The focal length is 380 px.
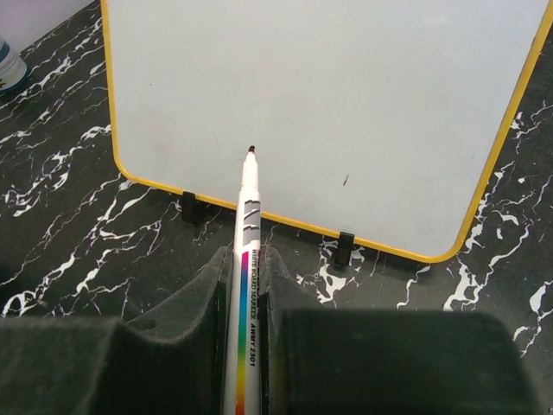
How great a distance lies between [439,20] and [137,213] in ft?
1.097

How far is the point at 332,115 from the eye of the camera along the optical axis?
0.302 metres

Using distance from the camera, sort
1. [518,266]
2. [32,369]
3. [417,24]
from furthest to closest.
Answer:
[518,266]
[417,24]
[32,369]

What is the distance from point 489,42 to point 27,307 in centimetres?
46.4

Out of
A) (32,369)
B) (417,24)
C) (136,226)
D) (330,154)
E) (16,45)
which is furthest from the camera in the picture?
(16,45)

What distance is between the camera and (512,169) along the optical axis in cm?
38.7

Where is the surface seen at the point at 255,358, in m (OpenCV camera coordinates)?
(-0.006, 0.043, 0.107)

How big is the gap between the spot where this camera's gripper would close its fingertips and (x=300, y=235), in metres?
0.231

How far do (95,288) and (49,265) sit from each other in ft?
0.213

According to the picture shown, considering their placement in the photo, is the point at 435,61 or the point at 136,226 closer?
the point at 435,61

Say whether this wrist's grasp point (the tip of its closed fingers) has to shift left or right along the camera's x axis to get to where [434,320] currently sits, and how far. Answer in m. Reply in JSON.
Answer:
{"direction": "right", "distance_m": 0.026}

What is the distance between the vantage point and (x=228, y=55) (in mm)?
311

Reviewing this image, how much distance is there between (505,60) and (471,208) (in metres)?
0.108

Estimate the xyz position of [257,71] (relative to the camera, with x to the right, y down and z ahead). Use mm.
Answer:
(-16, -112, 308)

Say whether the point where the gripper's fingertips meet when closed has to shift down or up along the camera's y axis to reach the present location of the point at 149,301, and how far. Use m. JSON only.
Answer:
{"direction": "down", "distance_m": 0.073}

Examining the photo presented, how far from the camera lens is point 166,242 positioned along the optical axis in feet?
1.280

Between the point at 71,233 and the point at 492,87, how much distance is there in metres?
0.420

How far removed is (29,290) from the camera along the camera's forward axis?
38.2 centimetres

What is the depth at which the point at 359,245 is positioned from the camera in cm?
36.6

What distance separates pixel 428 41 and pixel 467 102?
0.165 feet

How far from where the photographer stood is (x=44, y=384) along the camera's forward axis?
0.029m

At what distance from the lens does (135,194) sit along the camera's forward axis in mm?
424

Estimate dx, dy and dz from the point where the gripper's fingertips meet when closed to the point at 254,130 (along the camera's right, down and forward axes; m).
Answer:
(-0.008, -0.086, 0.181)

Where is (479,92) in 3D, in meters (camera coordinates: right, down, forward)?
(0.140, -0.079, 0.261)

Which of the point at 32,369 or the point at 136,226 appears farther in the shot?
the point at 136,226

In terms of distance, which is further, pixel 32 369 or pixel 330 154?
pixel 330 154

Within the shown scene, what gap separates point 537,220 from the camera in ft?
1.175
